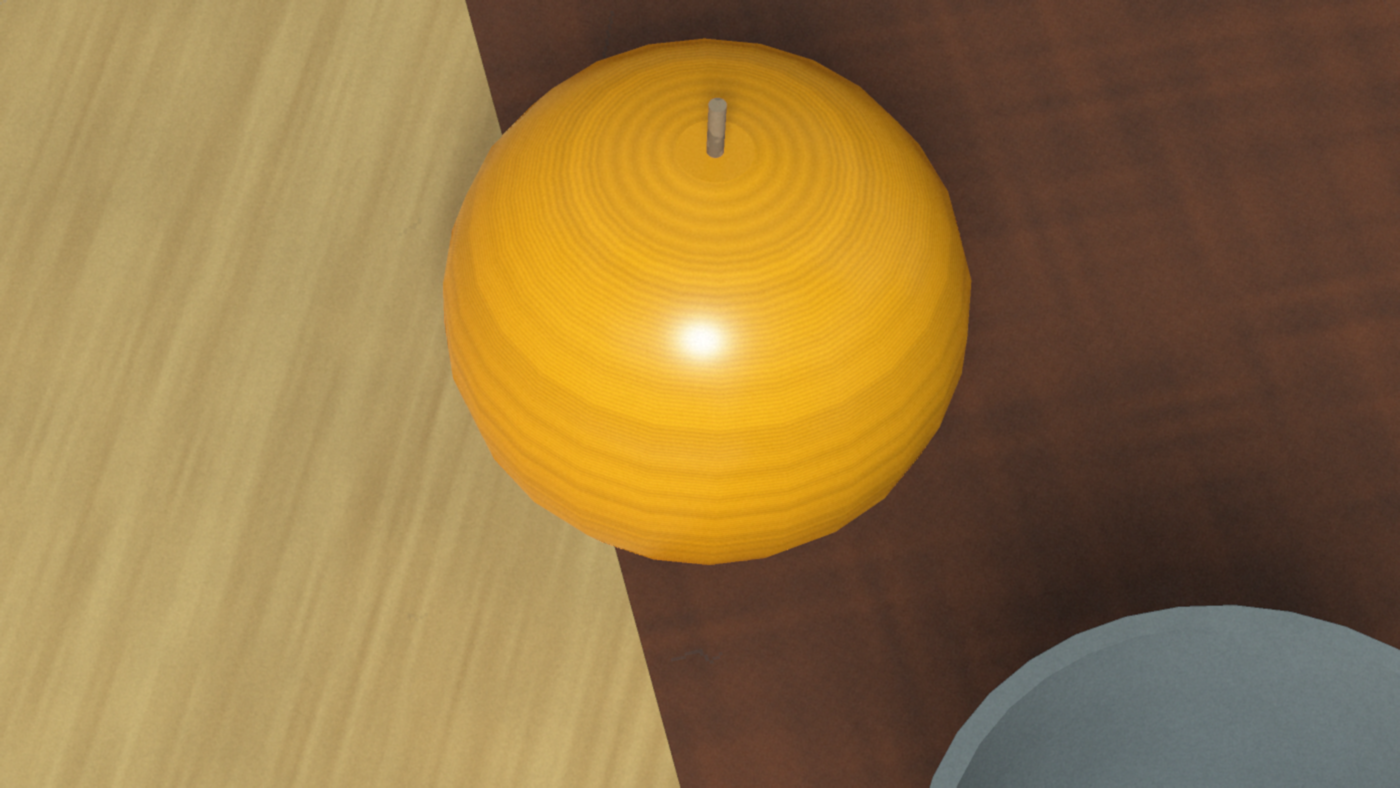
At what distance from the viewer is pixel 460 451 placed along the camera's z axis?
2.003ft

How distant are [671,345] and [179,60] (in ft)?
0.471

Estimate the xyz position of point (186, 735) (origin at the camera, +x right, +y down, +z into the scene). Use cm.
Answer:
(-7.5, 5.0, 58.0)

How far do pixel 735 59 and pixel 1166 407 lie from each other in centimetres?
9.8

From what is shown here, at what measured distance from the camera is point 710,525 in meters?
0.562

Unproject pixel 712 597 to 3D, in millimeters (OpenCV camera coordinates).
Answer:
(2, 31, 596)

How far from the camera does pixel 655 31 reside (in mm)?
659

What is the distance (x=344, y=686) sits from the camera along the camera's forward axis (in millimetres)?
586

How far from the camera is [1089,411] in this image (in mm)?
618

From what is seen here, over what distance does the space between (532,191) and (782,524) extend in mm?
59

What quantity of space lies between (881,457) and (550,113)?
68 mm

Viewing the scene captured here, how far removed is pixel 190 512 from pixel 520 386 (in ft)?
0.234

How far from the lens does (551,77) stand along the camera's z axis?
2.143 feet

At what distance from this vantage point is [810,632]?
593 mm

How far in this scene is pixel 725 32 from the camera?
0.660m

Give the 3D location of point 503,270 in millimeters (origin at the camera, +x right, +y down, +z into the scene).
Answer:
(-28, -17, 558)

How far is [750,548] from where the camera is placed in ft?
1.874

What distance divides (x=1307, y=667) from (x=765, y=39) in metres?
0.208
